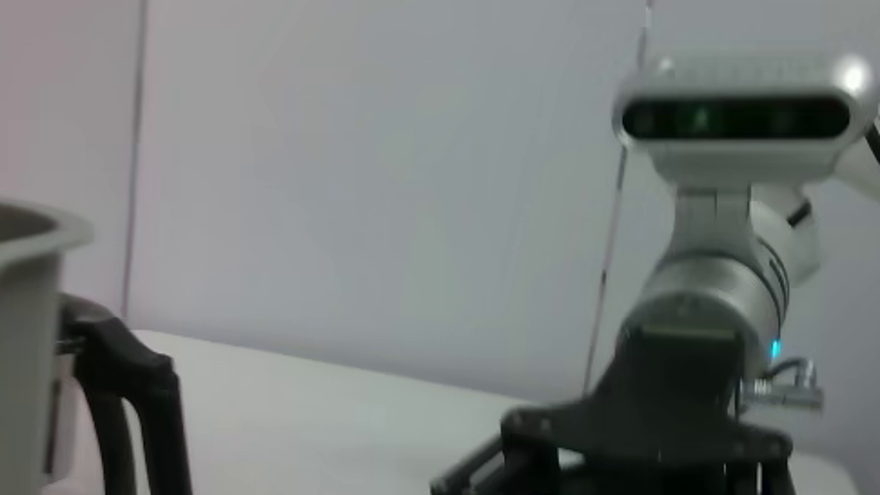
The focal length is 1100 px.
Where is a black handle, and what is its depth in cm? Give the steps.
Position in the image: (115, 368)
Endpoints: (96, 432), (181, 413)
Size in pixels = √((181 - 96)² + (432 - 413)²) = 87 px
Real size ≈ 4.1 cm
Distance = focal length · real size / size in pixels = 1100 · 4.1 / 87 = 51.8 cm
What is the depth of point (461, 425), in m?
0.793
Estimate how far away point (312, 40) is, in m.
0.875
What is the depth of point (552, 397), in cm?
89.5
